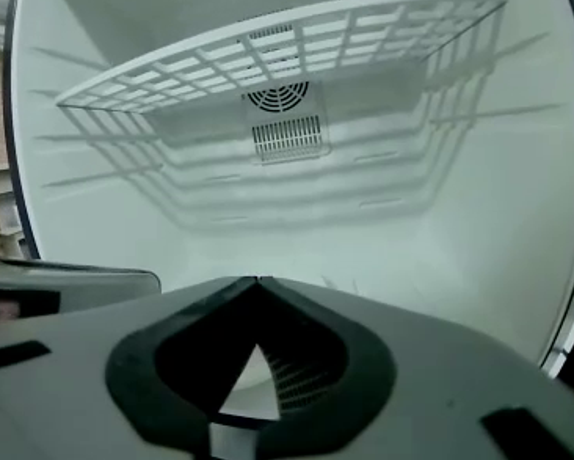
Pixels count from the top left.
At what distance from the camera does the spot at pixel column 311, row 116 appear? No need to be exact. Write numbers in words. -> twenty-seven centimetres
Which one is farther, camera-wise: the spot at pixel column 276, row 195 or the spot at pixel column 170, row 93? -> the spot at pixel column 276, row 195
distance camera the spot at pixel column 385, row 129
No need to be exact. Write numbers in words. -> twenty-seven centimetres
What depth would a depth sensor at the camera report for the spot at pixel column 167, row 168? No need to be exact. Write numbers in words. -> thirty centimetres
